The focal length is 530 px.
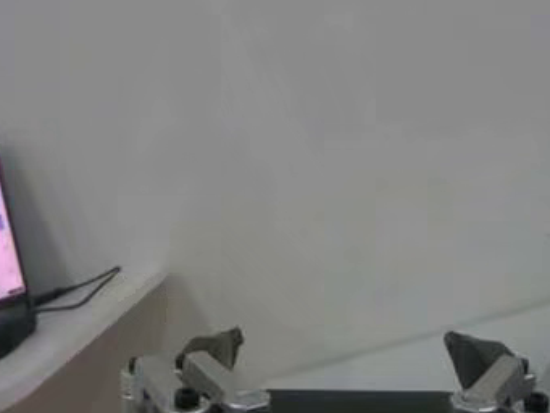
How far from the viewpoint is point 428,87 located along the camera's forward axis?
0.66 meters

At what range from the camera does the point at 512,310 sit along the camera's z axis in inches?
26.77

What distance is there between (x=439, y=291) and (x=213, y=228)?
0.32 metres

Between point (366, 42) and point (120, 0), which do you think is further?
point (120, 0)

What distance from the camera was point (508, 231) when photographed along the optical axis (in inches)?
26.23

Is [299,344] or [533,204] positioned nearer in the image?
[533,204]

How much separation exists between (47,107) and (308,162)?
0.37 m

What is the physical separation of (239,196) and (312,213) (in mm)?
102

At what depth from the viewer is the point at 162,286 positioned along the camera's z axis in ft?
2.54

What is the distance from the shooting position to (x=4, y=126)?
0.79 metres

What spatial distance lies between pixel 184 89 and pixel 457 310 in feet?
1.54

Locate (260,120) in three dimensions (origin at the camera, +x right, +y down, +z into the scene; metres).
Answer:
(-0.017, -0.113, 0.706)

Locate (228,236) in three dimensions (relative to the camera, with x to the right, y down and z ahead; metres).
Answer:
(-0.062, 0.041, 0.743)

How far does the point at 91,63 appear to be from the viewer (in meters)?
0.74

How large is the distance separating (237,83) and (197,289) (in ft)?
0.96

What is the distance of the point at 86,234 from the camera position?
79.0cm

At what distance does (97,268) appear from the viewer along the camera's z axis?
79.6 centimetres

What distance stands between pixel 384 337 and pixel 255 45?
0.43m

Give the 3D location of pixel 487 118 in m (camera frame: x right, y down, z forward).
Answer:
(0.269, -0.111, 0.646)

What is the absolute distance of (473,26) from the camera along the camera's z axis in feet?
2.07

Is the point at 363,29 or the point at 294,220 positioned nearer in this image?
the point at 363,29
